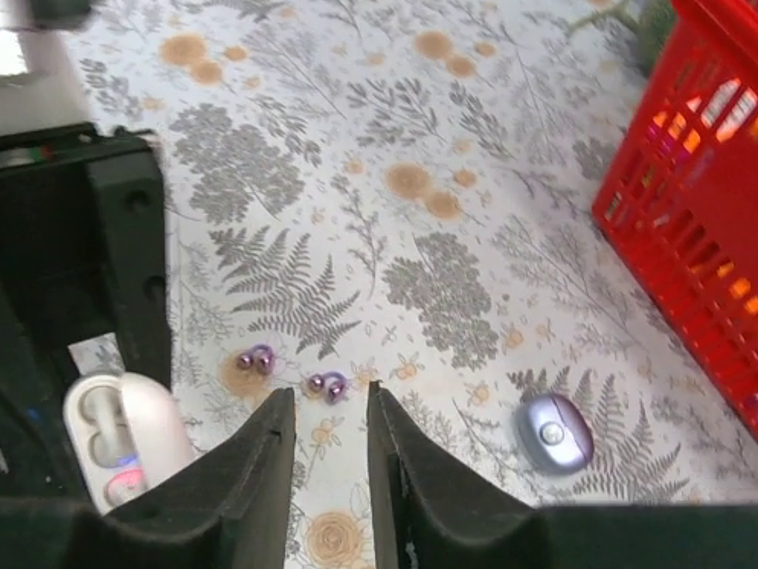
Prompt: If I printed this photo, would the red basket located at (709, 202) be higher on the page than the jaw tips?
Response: Yes.

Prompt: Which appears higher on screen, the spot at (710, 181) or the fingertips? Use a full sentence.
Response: The spot at (710, 181) is higher in the camera image.

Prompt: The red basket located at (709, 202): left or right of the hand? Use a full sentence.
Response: From the hand's current position, the red basket is to the right.

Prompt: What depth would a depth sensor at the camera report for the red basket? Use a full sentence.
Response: Relative to the camera, the red basket sits at a depth of 41.1 cm.

